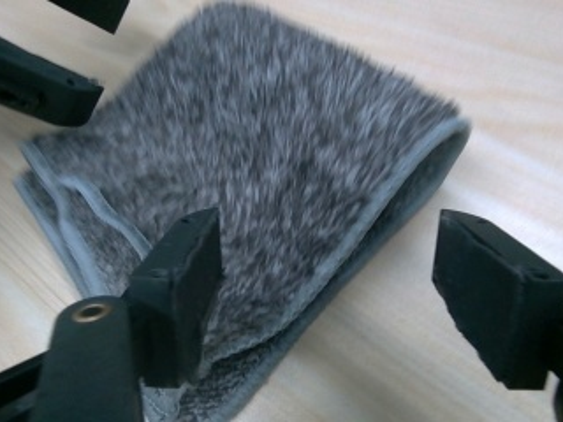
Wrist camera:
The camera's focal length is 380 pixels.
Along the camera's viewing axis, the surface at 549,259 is 13.3 cm out.
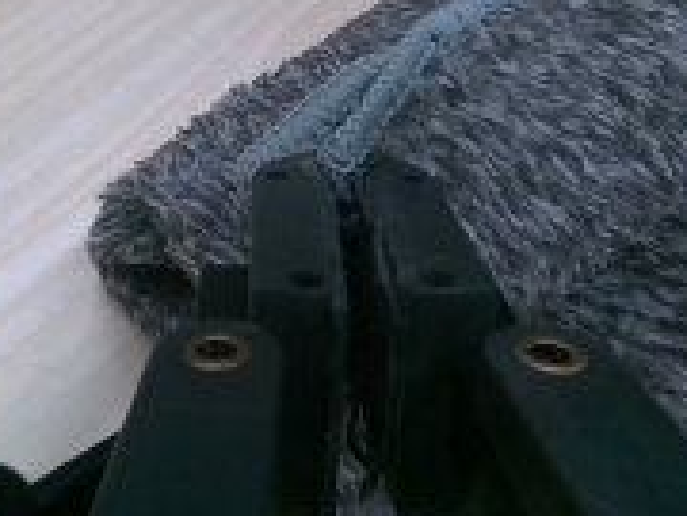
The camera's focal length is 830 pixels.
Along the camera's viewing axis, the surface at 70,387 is 16.5 cm out.
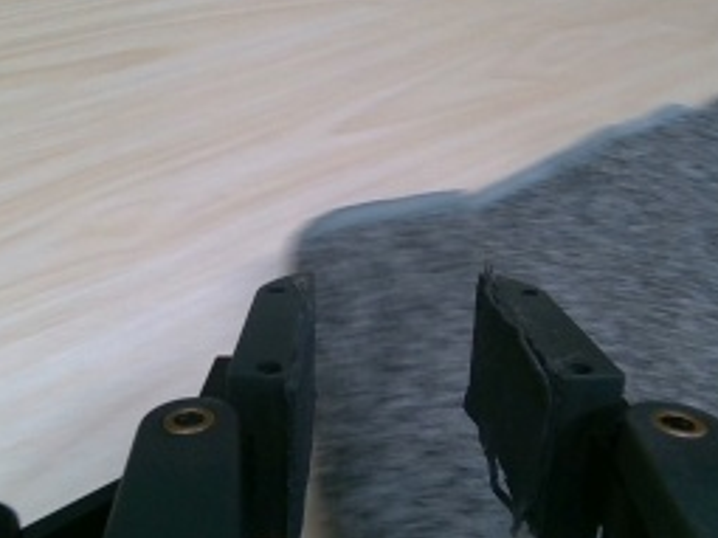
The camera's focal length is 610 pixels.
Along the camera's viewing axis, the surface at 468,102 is 22.8 cm out.
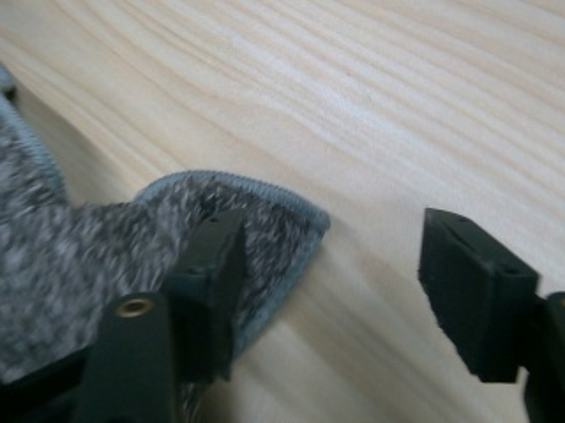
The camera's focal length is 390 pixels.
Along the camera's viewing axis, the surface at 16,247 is 12.7 cm out.
